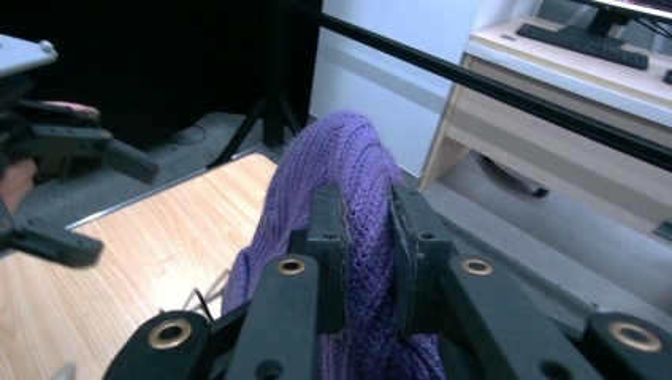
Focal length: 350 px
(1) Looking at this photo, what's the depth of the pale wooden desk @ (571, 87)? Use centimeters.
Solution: 104.8 cm.
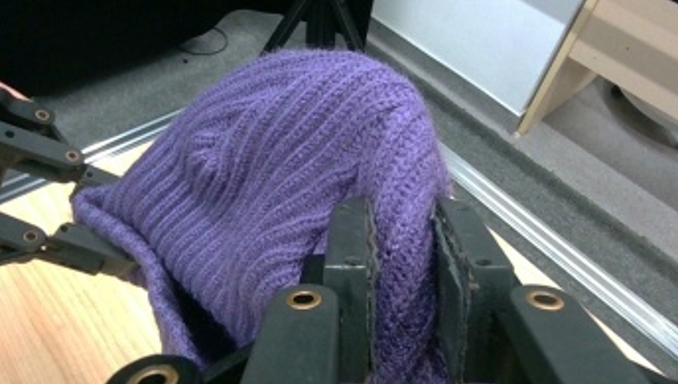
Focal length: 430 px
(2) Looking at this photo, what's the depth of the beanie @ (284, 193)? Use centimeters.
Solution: 13.5 cm.
